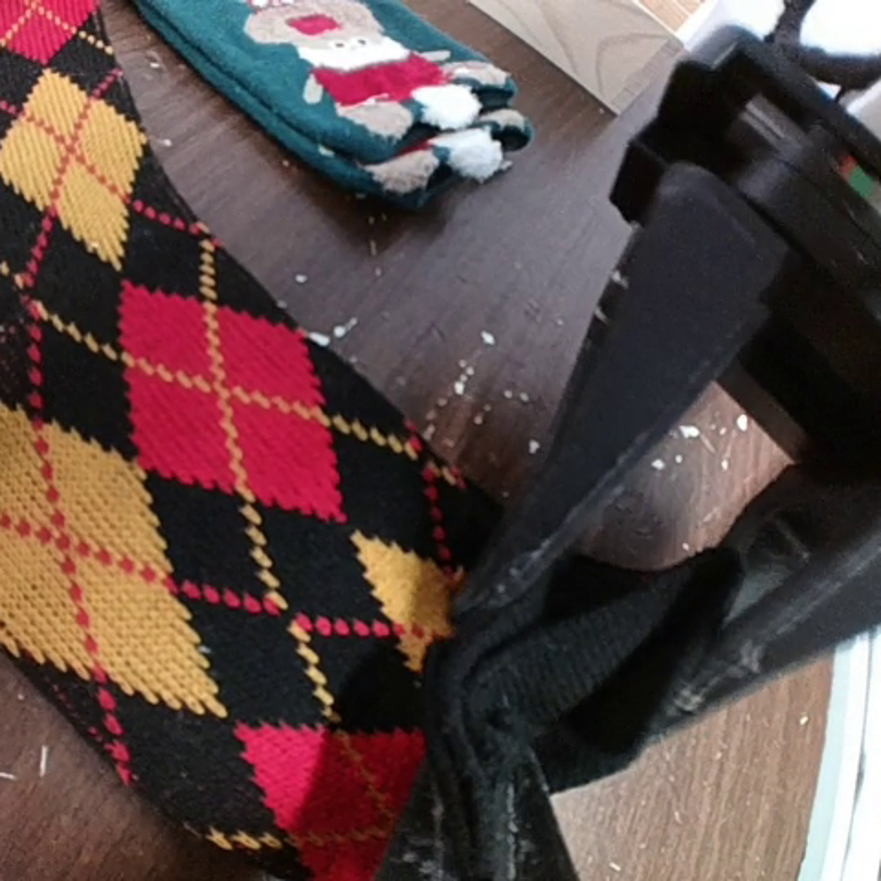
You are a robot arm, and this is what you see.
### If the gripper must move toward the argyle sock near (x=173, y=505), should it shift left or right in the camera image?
Left.

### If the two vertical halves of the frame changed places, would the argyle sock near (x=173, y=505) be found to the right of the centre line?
Yes.

